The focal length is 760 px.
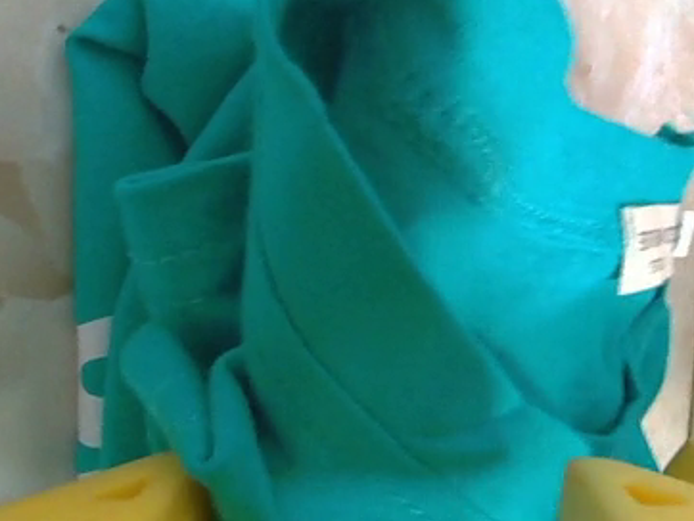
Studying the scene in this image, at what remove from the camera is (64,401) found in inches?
4.77

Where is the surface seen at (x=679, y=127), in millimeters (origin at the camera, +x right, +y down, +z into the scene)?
(183, -73, 403)

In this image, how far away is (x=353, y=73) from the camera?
7.7 cm

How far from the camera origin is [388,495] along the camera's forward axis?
0.087 metres

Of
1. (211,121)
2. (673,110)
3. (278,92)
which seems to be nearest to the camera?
(278,92)

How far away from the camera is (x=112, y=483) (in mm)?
84

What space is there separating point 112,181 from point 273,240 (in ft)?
0.153

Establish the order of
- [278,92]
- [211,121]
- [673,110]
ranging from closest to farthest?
[278,92] < [211,121] < [673,110]

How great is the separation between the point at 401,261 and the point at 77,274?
6.3 cm

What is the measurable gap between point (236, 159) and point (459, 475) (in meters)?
0.046

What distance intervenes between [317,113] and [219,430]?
1.38 inches

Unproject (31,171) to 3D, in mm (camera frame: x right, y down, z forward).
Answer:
(-46, -13, 113)

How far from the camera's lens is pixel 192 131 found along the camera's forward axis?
11.4 centimetres

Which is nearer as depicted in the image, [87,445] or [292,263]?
[292,263]

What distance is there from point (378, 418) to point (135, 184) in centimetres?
4.2

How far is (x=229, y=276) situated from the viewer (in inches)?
3.77

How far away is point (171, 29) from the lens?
0.370 ft

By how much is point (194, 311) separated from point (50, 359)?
35 mm

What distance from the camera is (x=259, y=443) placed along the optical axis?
0.276 ft

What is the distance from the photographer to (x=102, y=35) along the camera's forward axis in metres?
0.114

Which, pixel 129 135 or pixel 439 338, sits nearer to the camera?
pixel 439 338

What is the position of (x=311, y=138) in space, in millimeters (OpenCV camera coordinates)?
(-3, -12, 74)

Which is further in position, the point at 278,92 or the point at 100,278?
the point at 100,278
